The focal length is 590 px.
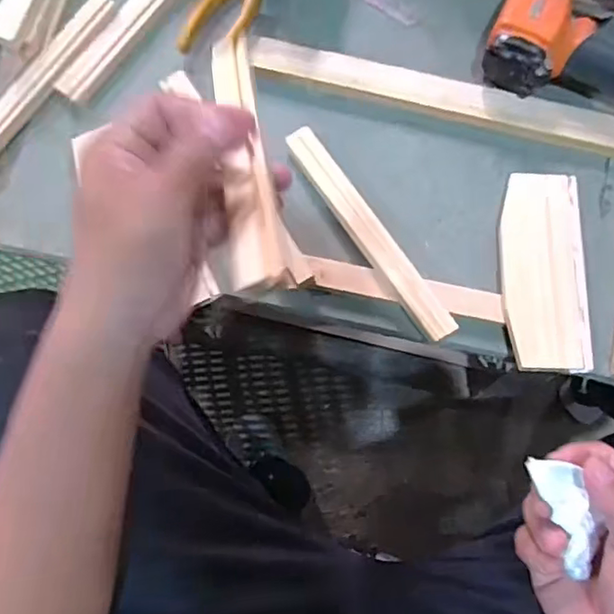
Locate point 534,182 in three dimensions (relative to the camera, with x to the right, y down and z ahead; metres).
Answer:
(0.206, -0.111, 0.532)

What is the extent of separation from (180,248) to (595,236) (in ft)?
1.298

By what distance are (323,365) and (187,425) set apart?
1.529 feet

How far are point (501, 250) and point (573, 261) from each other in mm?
62

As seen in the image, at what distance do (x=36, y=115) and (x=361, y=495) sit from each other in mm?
675

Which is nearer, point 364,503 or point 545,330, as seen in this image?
point 545,330

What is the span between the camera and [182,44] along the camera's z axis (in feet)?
1.937

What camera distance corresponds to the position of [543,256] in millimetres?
504

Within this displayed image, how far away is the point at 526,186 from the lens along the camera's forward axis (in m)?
0.531

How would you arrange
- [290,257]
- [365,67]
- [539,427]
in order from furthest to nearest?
[539,427] → [365,67] → [290,257]

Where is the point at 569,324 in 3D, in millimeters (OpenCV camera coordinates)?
(222, 15, 479)

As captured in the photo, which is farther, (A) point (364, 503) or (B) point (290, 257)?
(A) point (364, 503)

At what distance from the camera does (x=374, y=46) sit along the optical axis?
0.604m

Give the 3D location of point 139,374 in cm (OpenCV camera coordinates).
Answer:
(-9.1, 3.9, 33.7)

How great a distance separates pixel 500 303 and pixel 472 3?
30.5 cm

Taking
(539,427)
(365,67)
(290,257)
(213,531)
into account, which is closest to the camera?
(213,531)

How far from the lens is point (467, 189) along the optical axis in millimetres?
552

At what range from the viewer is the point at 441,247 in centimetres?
53.8

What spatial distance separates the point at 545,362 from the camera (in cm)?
47.0

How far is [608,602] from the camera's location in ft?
0.941

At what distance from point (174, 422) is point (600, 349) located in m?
0.371

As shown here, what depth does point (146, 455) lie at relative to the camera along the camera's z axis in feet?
1.493

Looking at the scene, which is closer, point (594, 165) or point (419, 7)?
point (594, 165)
